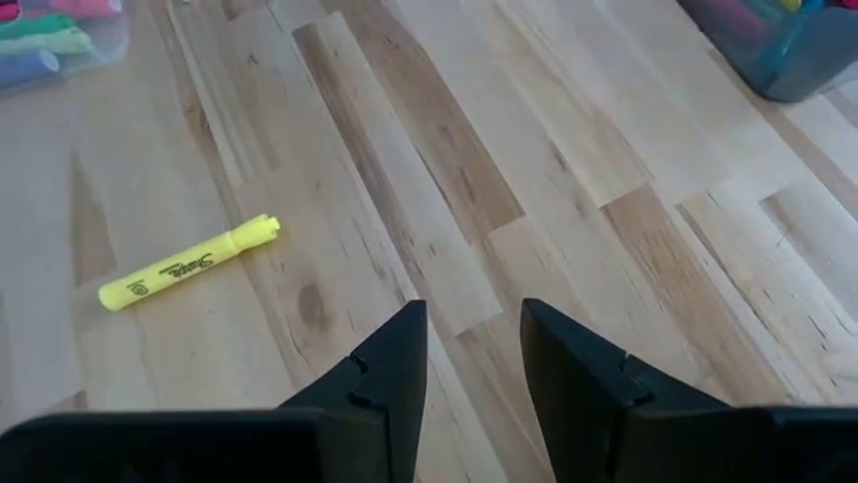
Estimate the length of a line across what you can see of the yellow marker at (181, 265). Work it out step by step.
True size ≈ 12.3 cm
Edge pixels: (102, 301), (277, 223)
Size in the image = √((277 − 102)² + (301 − 223)²) = 192 px
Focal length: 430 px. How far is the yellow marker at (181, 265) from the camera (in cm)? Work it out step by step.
Depth = focal length × true size ÷ size in the image = 430 × 12.3 ÷ 192 = 27.5 cm
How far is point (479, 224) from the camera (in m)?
0.290
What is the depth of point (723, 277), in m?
0.265
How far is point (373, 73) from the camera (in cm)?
33.6
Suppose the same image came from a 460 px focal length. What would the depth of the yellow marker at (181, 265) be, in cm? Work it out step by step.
Depth = focal length × true size ÷ size in the image = 460 × 12.3 ÷ 192 = 29.5 cm
